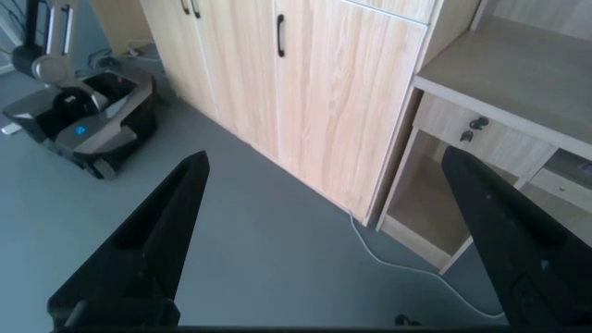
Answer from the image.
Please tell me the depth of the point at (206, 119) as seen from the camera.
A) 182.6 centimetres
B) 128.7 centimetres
B) 128.7 centimetres
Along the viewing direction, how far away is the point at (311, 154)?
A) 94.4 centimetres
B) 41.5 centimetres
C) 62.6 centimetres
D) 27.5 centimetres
A) 94.4 centimetres
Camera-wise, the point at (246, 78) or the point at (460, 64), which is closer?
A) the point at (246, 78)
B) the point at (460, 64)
B) the point at (460, 64)
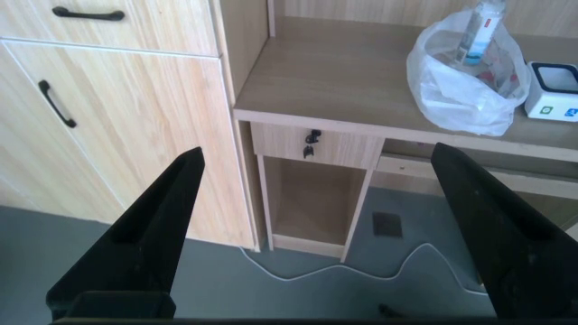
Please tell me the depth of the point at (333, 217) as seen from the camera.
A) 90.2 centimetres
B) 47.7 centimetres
A) 90.2 centimetres
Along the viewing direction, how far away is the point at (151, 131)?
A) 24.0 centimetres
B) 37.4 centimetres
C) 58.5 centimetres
C) 58.5 centimetres
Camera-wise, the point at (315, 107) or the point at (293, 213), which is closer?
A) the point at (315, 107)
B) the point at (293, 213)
A) the point at (315, 107)
